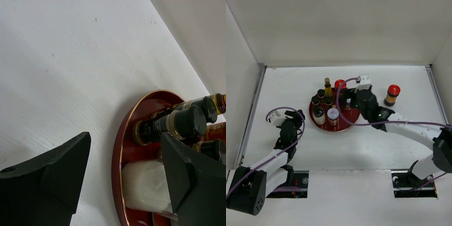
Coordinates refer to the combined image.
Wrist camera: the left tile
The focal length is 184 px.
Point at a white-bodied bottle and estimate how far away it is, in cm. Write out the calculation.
Location: (143, 186)
Edge pixels: (141, 161), (149, 211)
Apparent span = √((149 − 141)² + (211 − 161)²) = 51 px
Actual span ≈ 6.1 cm
Distance = focal length × actual span / apparent span = 184 × 6.1 / 51 = 22.0 cm
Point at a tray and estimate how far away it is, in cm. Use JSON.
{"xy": [117, 155], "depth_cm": 24.0}
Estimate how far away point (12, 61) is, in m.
0.190
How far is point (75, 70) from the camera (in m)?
0.244
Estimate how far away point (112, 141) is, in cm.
26.1
